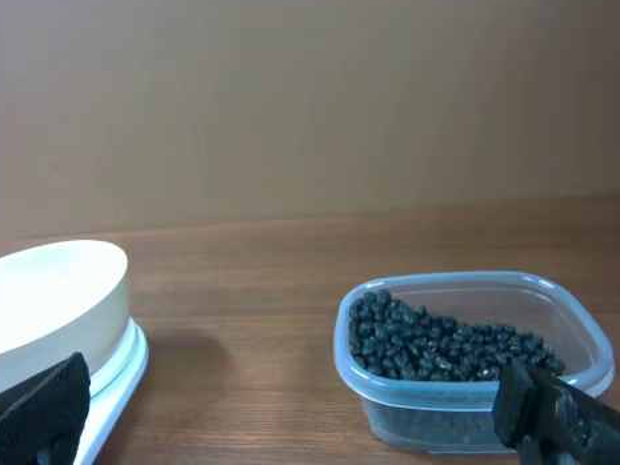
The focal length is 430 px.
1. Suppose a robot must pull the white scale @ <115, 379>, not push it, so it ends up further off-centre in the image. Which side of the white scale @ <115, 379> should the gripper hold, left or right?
left
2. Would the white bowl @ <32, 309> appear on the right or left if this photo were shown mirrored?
right
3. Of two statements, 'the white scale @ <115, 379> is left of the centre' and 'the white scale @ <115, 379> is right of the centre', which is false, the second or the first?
the second
